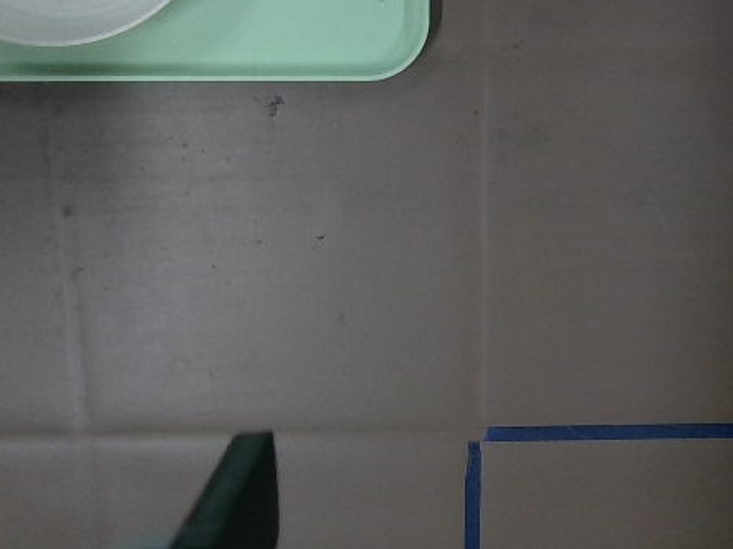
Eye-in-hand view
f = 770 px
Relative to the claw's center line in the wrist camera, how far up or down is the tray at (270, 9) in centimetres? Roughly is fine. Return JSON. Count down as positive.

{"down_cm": -12}

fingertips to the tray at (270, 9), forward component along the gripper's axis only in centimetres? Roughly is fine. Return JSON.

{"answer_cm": 28}

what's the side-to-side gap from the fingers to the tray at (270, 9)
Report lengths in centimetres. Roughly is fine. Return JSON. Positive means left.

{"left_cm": 11}

